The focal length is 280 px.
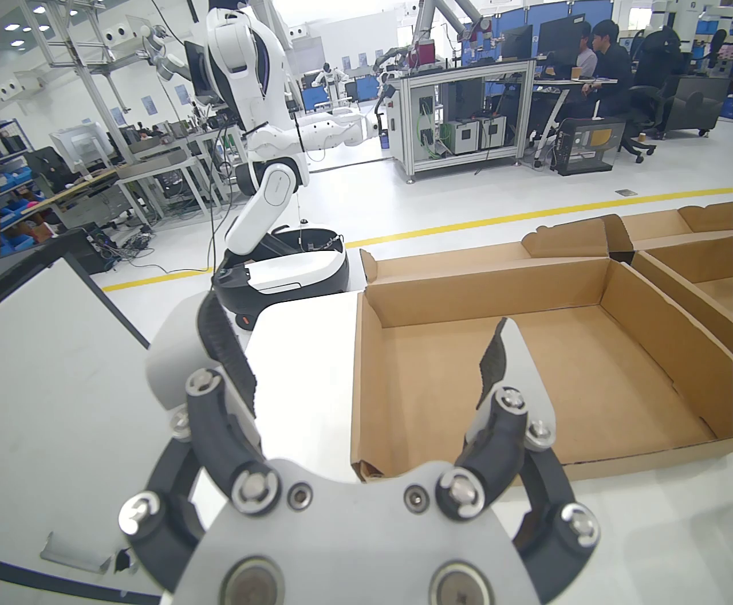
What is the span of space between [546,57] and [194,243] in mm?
3745

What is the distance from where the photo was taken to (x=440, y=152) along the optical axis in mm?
2811

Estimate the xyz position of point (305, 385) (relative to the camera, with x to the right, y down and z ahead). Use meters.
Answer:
(-0.066, 0.103, 0.351)

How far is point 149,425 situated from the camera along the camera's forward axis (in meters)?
0.436

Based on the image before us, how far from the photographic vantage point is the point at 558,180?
92.64 inches

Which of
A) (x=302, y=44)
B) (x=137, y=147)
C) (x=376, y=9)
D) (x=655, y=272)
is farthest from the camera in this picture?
(x=302, y=44)

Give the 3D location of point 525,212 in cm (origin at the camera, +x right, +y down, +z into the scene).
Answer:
(129.4, -71.5, 204.9)

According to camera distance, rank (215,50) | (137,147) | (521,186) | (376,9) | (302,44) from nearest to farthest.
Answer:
(215,50) → (521,186) → (137,147) → (376,9) → (302,44)

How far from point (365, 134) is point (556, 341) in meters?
0.961

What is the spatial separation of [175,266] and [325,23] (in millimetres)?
4558

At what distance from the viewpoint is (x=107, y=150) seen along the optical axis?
10.097 feet

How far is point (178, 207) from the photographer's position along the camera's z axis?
3.650 meters

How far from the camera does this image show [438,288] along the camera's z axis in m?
0.358

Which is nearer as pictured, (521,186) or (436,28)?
(521,186)

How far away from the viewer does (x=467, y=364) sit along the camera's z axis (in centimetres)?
31.7

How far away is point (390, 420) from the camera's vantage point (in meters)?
0.281

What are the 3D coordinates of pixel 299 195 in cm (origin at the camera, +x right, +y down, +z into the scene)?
(-66.8, -127.3, 314.2)

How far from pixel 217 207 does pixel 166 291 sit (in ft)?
5.453

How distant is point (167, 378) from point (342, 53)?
19.361 ft

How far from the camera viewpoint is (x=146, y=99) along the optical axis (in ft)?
13.285

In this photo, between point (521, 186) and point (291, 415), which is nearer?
point (291, 415)

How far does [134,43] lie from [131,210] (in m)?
2.039

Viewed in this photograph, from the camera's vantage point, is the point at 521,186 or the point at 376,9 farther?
the point at 376,9
